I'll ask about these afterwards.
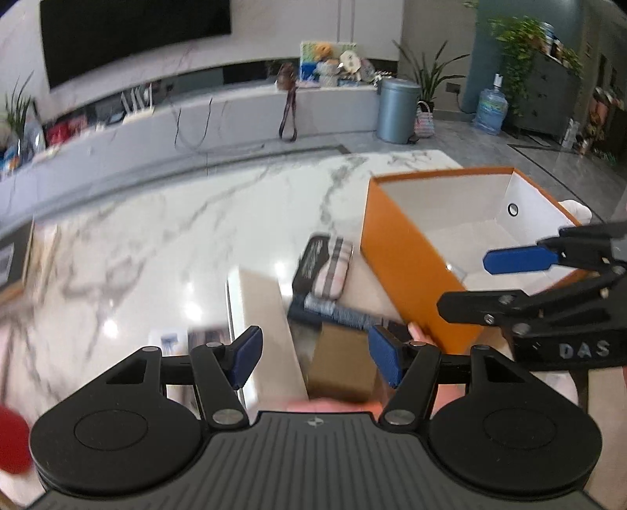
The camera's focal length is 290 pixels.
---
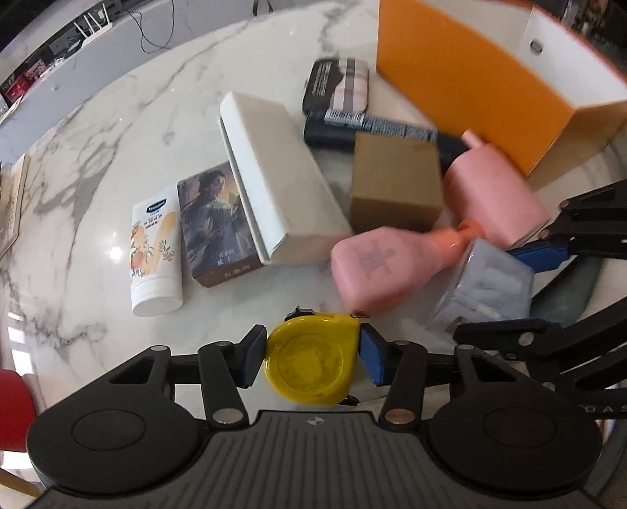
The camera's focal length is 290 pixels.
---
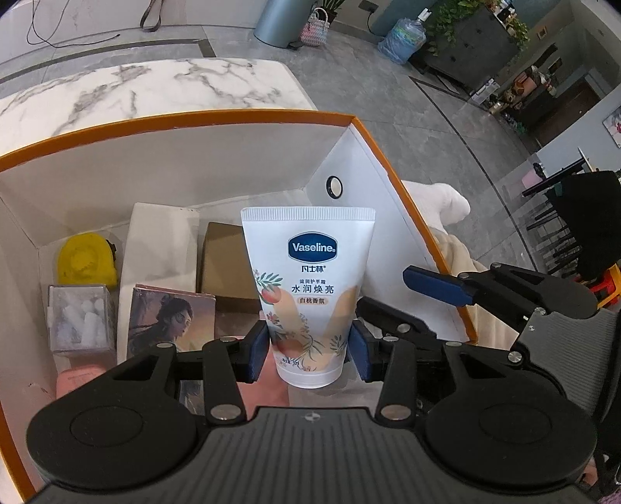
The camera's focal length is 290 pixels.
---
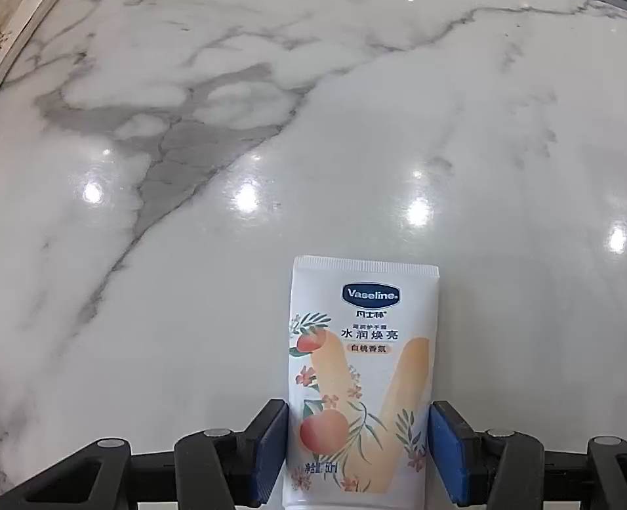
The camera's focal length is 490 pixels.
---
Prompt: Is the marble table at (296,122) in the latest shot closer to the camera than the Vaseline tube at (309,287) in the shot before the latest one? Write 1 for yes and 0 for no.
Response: 0

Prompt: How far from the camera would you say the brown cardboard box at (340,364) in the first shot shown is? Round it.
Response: About 25 cm.

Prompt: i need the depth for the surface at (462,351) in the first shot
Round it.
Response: About 22 cm.

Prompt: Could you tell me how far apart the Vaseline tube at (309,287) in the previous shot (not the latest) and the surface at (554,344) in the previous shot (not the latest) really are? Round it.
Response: About 13 cm.

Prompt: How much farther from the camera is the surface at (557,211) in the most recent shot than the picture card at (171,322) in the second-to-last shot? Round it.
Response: 6 cm.

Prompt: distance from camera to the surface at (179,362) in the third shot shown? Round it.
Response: About 9 cm.

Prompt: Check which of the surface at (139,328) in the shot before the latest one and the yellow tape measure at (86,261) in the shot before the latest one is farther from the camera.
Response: The yellow tape measure at (86,261) in the shot before the latest one.

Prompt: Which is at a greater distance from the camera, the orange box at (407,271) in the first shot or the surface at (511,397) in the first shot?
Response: The orange box at (407,271) in the first shot.

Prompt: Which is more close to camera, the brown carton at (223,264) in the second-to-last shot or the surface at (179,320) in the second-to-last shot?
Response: The surface at (179,320) in the second-to-last shot.

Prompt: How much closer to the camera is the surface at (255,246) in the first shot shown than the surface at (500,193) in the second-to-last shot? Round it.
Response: 130 cm.

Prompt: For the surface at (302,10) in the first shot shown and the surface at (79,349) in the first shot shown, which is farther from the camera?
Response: The surface at (302,10) in the first shot shown.

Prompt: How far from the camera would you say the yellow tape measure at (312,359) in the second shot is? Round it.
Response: About 15 cm.

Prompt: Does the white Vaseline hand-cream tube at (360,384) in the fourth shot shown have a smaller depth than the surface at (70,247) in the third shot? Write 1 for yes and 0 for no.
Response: 1

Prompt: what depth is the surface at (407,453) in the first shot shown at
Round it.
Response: About 5 cm.

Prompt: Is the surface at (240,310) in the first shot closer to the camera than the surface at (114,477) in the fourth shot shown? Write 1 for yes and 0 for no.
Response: 0

